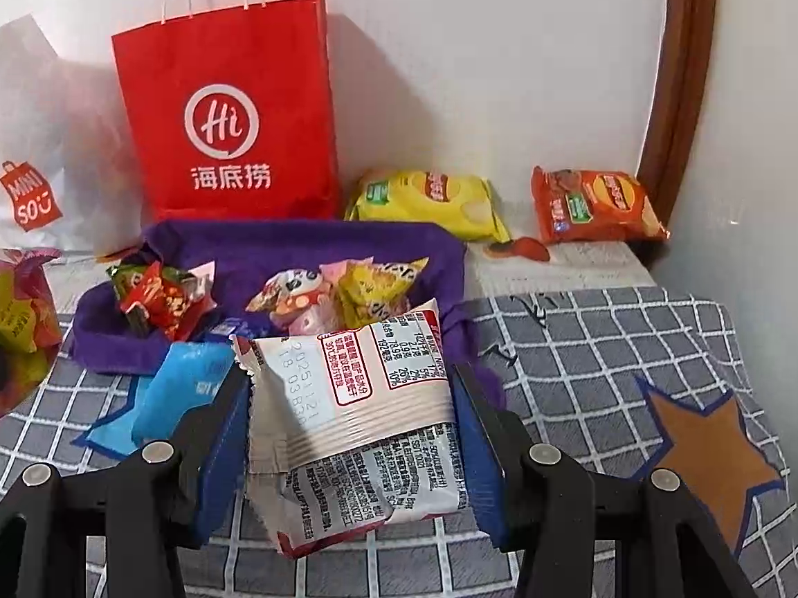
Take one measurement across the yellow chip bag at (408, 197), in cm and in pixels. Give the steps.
Real size ≈ 16.6 cm
Edge pixels: (358, 188), (495, 213)
Size in pixels = √((495 - 358)² + (213 - 188)²) = 139 px
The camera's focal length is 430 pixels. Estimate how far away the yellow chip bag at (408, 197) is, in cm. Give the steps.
Distance from the camera = focal length · real size / size in pixels = 430 · 16.6 / 139 = 51.4 cm
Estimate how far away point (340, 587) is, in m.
0.194
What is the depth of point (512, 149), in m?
0.535
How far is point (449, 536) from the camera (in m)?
0.218
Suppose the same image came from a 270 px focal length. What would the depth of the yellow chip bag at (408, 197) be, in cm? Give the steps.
Distance from the camera = focal length · real size / size in pixels = 270 · 16.6 / 139 = 32.2 cm
